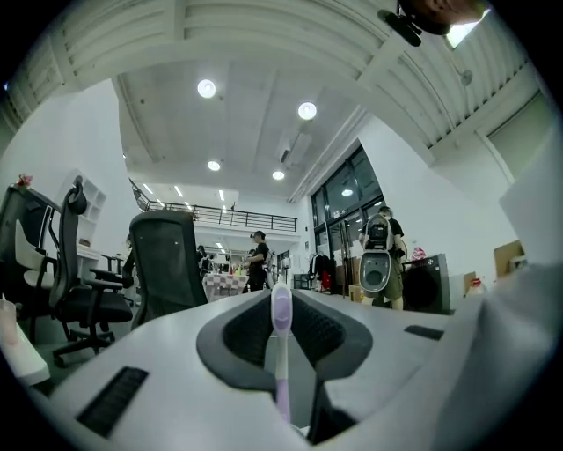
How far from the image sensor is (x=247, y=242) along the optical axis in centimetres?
611.1

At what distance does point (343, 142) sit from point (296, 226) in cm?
434.1

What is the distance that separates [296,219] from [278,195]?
1649 millimetres

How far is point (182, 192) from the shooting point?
545.2 centimetres

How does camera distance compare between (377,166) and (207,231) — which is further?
(207,231)

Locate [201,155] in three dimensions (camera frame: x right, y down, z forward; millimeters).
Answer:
(-3436, -3086, 4904)

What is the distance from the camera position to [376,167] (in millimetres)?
2722

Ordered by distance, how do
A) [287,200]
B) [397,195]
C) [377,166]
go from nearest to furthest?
[397,195] < [377,166] < [287,200]

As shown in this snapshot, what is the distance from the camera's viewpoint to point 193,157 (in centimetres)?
489.0

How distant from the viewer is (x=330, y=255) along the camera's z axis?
4549 millimetres

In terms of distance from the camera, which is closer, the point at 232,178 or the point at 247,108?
the point at 247,108

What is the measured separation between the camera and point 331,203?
199.39 inches

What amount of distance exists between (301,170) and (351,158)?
2.389 metres

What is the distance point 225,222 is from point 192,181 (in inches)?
98.26

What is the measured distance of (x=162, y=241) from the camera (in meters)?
0.374

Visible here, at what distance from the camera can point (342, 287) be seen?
3748 mm

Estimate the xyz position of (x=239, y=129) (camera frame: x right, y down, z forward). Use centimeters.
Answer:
(-151.1, -357.9, 414.7)

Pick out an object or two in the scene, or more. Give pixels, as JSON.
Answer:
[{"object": "toothbrush", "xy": [280, 348]}]
